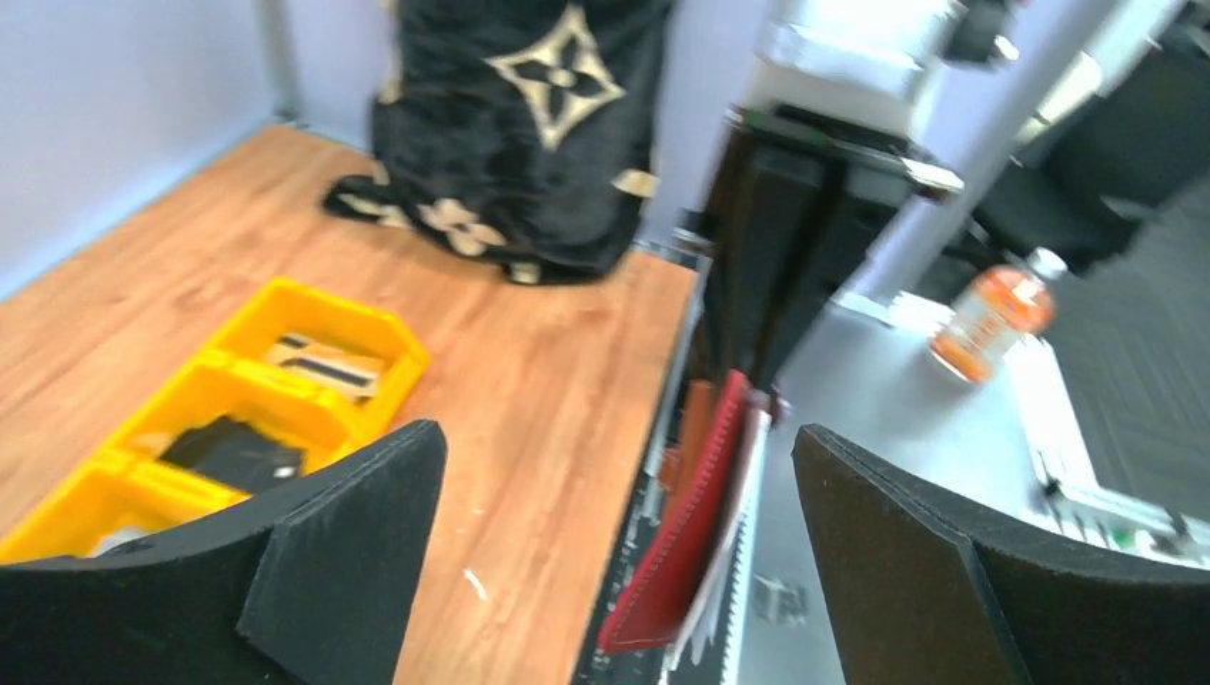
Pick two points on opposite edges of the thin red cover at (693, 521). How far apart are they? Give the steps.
Real size ≈ 8.4 cm
Opposite edges: (629, 650), (742, 426)
Size in pixels = √((742 − 629)² + (650 − 426)²) = 251 px
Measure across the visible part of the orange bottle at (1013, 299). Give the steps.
Real size ≈ 20.0 cm
Opposite edges: (947, 366), (1056, 257)
Size in pixels = √((1056 − 947)² + (366 − 257)²) = 154 px
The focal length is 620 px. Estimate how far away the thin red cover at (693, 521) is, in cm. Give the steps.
Distance from the camera = focal length × real size / size in pixels = 620 × 8.4 / 251 = 20.7 cm
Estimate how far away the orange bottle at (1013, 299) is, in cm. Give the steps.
Distance from the camera = focal length × real size / size in pixels = 620 × 20.0 / 154 = 80.5 cm
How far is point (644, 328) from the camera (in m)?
0.831
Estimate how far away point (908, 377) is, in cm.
88.5
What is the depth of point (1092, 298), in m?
2.768
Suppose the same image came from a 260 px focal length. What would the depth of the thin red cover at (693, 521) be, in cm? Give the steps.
Distance from the camera = focal length × real size / size in pixels = 260 × 8.4 / 251 = 8.7 cm
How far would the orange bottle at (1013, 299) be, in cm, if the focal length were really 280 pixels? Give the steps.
Distance from the camera = focal length × real size / size in pixels = 280 × 20.0 / 154 = 36.4 cm
